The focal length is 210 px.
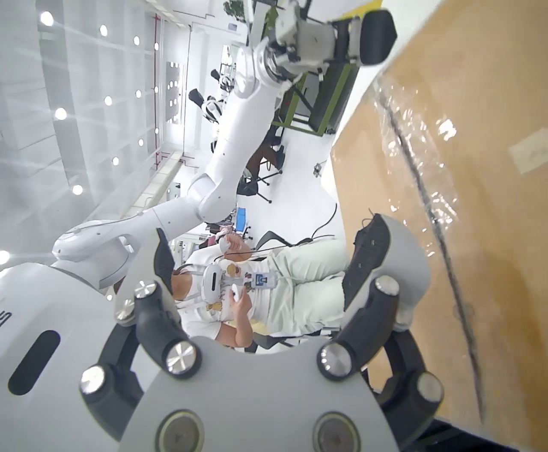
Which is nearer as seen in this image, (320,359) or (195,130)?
(320,359)

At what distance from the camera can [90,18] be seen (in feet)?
11.879

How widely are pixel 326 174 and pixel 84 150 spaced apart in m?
5.669

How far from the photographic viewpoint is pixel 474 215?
0.123 m

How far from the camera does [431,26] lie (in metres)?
0.150

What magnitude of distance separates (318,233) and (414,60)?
65.43 inches

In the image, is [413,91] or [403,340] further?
[413,91]

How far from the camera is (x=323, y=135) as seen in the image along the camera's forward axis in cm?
189.3

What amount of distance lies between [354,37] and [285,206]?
7.848ft

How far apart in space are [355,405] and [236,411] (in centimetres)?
3.1

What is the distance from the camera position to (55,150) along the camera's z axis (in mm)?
3765

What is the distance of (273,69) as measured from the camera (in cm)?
29.4

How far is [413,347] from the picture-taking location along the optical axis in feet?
0.221

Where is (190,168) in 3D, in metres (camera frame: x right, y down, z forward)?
(-2.303, -1.540, 6.255)

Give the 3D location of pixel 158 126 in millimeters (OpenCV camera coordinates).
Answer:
(-3207, -2786, 6016)

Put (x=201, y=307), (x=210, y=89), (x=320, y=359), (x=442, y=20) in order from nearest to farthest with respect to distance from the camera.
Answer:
(x=320, y=359) → (x=442, y=20) → (x=201, y=307) → (x=210, y=89)

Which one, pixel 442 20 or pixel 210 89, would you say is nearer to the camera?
pixel 442 20

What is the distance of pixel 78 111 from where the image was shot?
12.950ft

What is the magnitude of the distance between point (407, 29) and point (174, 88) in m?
6.820

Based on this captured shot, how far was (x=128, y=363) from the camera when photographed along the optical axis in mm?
66

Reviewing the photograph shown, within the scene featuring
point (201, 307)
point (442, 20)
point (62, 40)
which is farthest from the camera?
point (62, 40)

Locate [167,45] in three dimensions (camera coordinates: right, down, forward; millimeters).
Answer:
(-2642, -4753, 5252)

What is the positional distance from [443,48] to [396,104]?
0.055 meters
